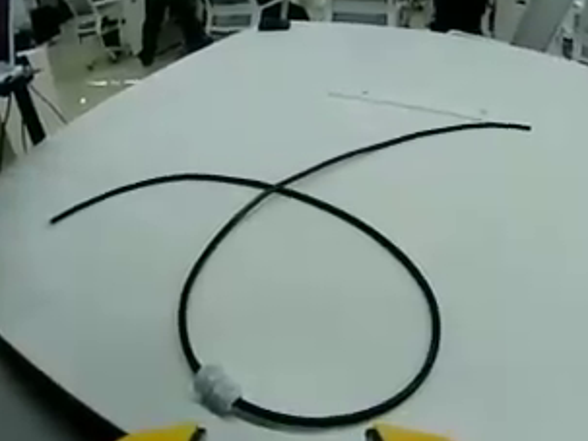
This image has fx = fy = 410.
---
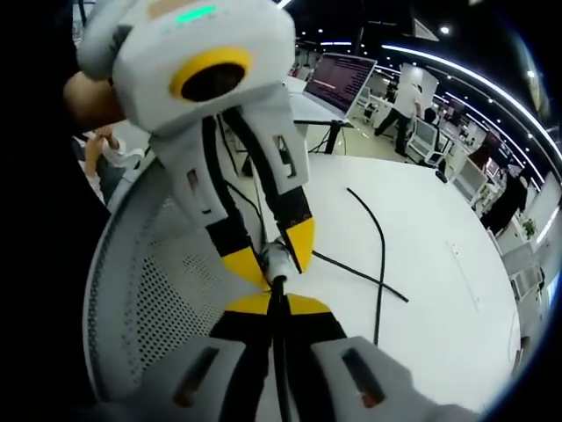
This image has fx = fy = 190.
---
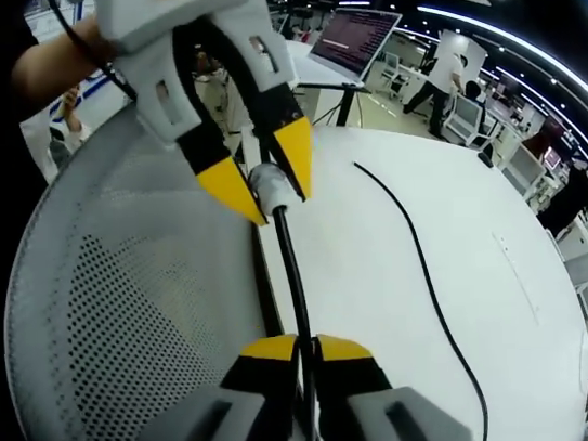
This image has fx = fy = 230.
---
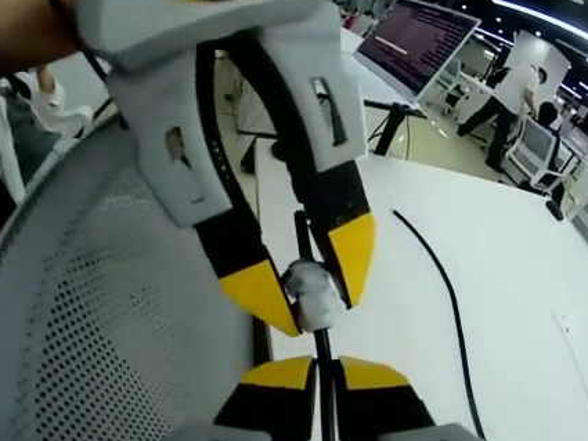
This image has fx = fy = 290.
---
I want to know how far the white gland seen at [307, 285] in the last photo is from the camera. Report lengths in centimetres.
The distance from the camera to the white gland seen at [307, 285] in the last photo is 11.9cm.
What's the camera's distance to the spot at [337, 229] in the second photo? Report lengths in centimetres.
Along the camera's viewing axis, the spot at [337, 229] in the second photo is 40.1cm out.
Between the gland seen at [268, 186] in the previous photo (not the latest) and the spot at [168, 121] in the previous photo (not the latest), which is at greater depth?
Between the gland seen at [268, 186] in the previous photo (not the latest) and the spot at [168, 121] in the previous photo (not the latest), the object deeper in the scene is the gland seen at [268, 186] in the previous photo (not the latest).
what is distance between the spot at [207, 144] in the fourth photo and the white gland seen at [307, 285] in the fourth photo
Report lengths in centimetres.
Measured in 3D, the distance from the spot at [207, 144] in the fourth photo to the white gland seen at [307, 285] in the fourth photo is 6.8cm.
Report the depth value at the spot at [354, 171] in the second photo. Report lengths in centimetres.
The depth at the spot at [354, 171] in the second photo is 59.1cm.
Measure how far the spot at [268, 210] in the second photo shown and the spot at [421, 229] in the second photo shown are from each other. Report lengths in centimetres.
A straight line from the spot at [268, 210] in the second photo shown to the spot at [421, 229] in the second photo shown would be 46.1cm long.
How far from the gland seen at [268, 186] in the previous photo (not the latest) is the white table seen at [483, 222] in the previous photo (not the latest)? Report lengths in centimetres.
The distance separating the white table seen at [483, 222] in the previous photo (not the latest) and the gland seen at [268, 186] in the previous photo (not the latest) is roughly 61.3cm.
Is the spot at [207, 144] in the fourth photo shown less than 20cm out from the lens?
Yes.
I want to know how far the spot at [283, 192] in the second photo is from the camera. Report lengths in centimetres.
The camera sees the spot at [283, 192] in the second photo at a depth of 11.0cm.
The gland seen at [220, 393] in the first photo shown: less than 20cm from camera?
No.
